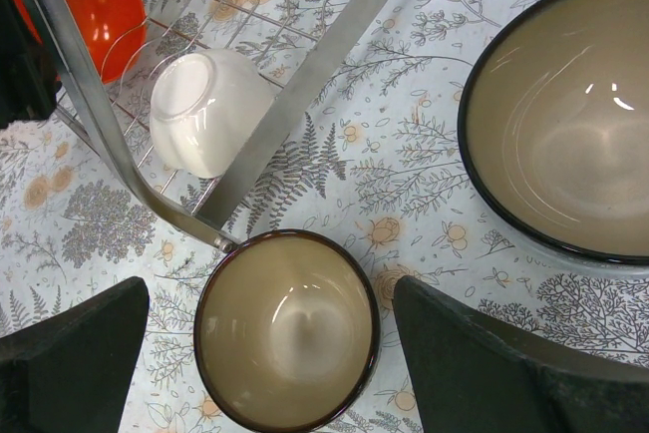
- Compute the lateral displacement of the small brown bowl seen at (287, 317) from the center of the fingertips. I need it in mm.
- Right 11 mm.
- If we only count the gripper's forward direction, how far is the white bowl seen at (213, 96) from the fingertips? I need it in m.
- 0.165 m.
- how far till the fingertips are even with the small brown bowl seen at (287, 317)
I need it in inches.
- 2.4 in.
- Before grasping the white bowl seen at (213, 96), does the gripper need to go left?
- Yes.
